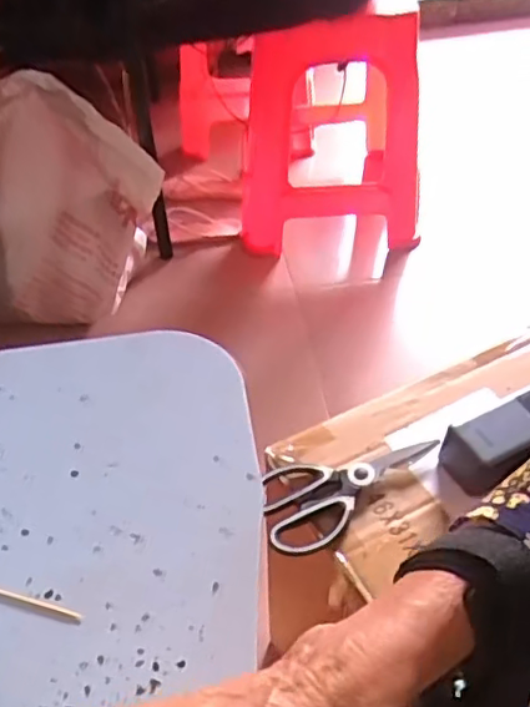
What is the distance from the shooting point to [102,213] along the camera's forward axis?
135.3cm

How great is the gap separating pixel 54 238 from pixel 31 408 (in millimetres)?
1089

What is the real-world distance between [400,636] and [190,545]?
12.5 cm

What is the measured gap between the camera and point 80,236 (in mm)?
1392

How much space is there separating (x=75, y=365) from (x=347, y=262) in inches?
58.75

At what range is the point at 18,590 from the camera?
31.0 cm

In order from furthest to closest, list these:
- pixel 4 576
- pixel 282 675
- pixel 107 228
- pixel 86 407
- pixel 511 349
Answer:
pixel 107 228, pixel 511 349, pixel 86 407, pixel 4 576, pixel 282 675

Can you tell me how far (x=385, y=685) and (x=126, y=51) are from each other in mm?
1571

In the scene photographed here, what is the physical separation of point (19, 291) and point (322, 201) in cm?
71.2

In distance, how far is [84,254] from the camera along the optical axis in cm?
140.9

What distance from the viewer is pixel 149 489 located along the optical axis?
13.56 inches

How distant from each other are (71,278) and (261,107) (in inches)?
20.95

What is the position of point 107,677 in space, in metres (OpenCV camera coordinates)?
(-0.065, 0.134, 0.283)

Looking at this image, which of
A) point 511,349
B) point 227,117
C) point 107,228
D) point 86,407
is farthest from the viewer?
point 227,117

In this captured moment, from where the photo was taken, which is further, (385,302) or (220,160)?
(220,160)

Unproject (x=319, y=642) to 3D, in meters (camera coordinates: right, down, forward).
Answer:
(0.019, 0.100, 0.238)

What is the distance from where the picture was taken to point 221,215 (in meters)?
1.876

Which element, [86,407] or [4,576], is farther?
[86,407]

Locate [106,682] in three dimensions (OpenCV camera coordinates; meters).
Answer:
(-0.065, 0.136, 0.281)

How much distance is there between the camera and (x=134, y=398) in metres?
0.386

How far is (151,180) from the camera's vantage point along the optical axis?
4.229ft

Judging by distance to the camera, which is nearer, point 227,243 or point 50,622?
point 50,622

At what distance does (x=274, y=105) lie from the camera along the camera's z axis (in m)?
1.548
